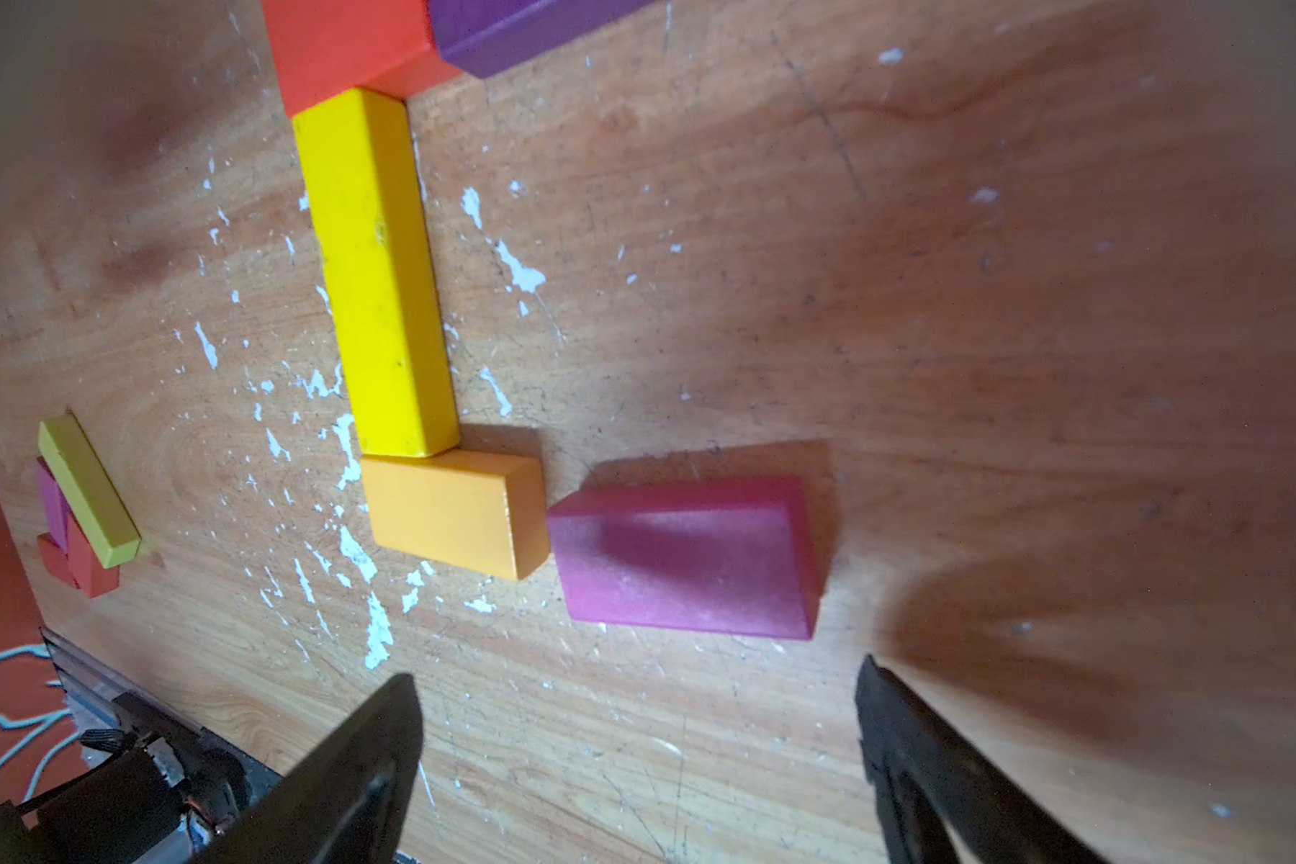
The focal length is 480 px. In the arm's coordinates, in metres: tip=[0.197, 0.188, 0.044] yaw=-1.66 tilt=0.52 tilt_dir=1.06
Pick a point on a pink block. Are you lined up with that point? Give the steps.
Pink block: at (685, 556)
Spot straight below the gripper: (679, 643)
Gap right in the picture ~ 0.001 m
Gap up in the picture ~ 0.020 m
Picture right, in the arm's axes = (cos(yaw), sin(yaw)) = (cos(-1.66), sin(-1.66)) = (-0.089, -0.996)
Picture up, in the arm's axes = (-sin(yaw), cos(yaw)) = (0.996, -0.089)
Move = gap right * picture right + gap up * picture up = 0.001 * (-0.089, -0.996) + 0.020 * (0.996, -0.089) = (0.020, -0.003) m
Target = tip + move = (0.197, 0.188) + (0.020, -0.003) = (0.217, 0.185) m
Length of the move = sqrt(0.020**2 + (-0.003)**2) = 0.02022 m
Lined up (within 0.02 m)? 0.02022 >= 0.02, so no
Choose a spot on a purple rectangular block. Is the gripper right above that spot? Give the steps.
Purple rectangular block: at (489, 34)
Spot straight below the gripper: (679, 643)
Gap right in the picture ~ -0.047 m
Gap up in the picture ~ 0.120 m
Picture right, in the arm's axes = (cos(yaw), sin(yaw)) = (cos(-1.66), sin(-1.66)) = (-0.089, -0.996)
Picture up, in the arm's axes = (-sin(yaw), cos(yaw)) = (0.996, -0.089)
Move = gap right * picture right + gap up * picture up = -0.047 * (-0.089, -0.996) + 0.120 * (0.996, -0.089) = (0.124, 0.036) m
Target = tip + move = (0.197, 0.188) + (0.124, 0.036) = (0.321, 0.224) m
Length of the move = sqrt(0.124**2 + 0.036**2) = 0.129 m
Lined up (within 0.02 m)? 0.129 >= 0.02, so no
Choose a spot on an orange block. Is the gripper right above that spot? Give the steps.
Orange block: at (95, 580)
Spot straight below the gripper: (679, 643)
Gap right in the picture ~ -0.425 m
Gap up in the picture ~ -0.110 m, after correcting for the viewing angle (in raw pixels, the point is above the landing spot)
Picture right, in the arm's axes = (cos(yaw), sin(yaw)) = (cos(-1.66), sin(-1.66)) = (-0.089, -0.996)
Picture up, in the arm's axes = (-sin(yaw), cos(yaw)) = (0.996, -0.089)
Move = gap right * picture right + gap up * picture up = -0.425 * (-0.089, -0.996) + (-0.110) * (0.996, -0.089) = (-0.072, 0.433) m
Target = tip + move = (0.197, 0.188) + (-0.072, 0.433) = (0.125, 0.621) m
Length of the move = sqrt((-0.072)**2 + 0.433**2) = 0.439 m
Lined up (within 0.02 m)? 0.439 >= 0.02, so no
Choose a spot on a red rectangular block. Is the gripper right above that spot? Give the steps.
Red rectangular block: at (340, 46)
Spot straight below the gripper: (679, 643)
Gap right in the picture ~ -0.094 m
Gap up in the picture ~ 0.125 m
Picture right, in the arm's axes = (cos(yaw), sin(yaw)) = (cos(-1.66), sin(-1.66)) = (-0.089, -0.996)
Picture up, in the arm's axes = (-sin(yaw), cos(yaw)) = (0.996, -0.089)
Move = gap right * picture right + gap up * picture up = -0.094 * (-0.089, -0.996) + 0.125 * (0.996, -0.089) = (0.133, 0.082) m
Target = tip + move = (0.197, 0.188) + (0.133, 0.082) = (0.330, 0.270) m
Length of the move = sqrt(0.133**2 + 0.082**2) = 0.156 m
Lined up (within 0.02 m)? 0.156 >= 0.02, so no
